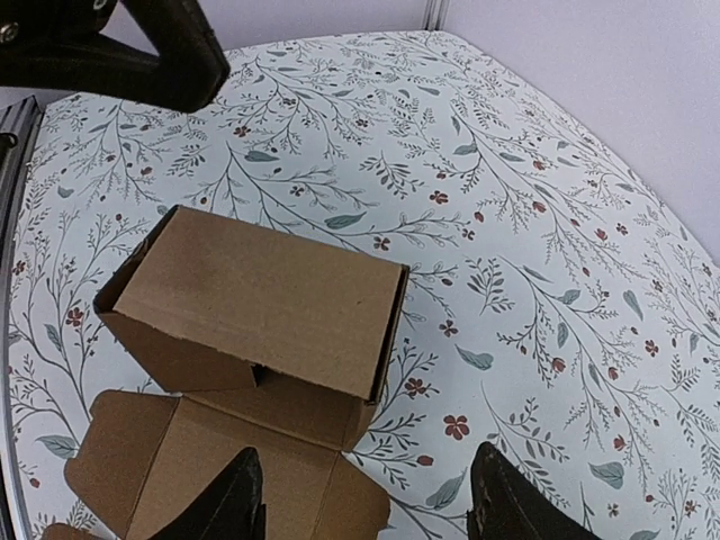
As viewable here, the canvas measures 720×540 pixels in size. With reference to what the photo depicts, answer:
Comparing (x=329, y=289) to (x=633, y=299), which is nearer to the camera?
(x=329, y=289)

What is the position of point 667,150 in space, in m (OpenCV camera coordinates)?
(0.401, -0.154, 0.376)

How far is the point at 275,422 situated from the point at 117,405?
0.317ft

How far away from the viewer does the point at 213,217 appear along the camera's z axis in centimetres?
15.9

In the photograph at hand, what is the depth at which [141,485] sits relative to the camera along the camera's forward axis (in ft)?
0.554

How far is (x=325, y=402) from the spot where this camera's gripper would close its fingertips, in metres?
0.128

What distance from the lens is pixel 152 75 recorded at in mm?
77

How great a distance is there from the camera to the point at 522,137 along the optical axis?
422 millimetres

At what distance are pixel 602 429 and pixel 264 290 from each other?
0.806ft

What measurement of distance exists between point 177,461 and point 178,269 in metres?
0.121

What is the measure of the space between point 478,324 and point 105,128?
1.439ft

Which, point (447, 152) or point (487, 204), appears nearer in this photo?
point (487, 204)

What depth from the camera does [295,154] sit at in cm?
34.7

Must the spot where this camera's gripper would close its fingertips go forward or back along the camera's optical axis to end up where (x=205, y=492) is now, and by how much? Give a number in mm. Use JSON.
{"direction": "back", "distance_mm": 25}

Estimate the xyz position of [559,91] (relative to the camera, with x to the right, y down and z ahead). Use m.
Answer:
(0.307, -0.272, 0.497)

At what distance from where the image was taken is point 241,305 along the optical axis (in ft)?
0.448

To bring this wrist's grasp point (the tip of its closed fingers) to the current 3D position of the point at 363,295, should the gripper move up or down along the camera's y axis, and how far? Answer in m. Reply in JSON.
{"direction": "up", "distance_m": 0.042}

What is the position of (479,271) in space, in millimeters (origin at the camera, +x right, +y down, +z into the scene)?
(92, 3, 290)

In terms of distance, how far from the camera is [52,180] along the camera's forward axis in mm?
300

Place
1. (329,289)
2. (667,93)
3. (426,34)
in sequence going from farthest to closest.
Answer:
1. (426,34)
2. (667,93)
3. (329,289)

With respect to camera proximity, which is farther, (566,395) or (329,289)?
(566,395)

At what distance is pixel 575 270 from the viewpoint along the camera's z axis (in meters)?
0.304

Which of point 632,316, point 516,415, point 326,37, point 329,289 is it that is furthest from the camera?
point 326,37

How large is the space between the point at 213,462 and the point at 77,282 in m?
0.176

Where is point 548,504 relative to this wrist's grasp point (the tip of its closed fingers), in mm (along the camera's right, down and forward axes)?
(36, -6, -33)

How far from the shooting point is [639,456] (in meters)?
0.206

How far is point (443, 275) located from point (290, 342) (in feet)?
0.581
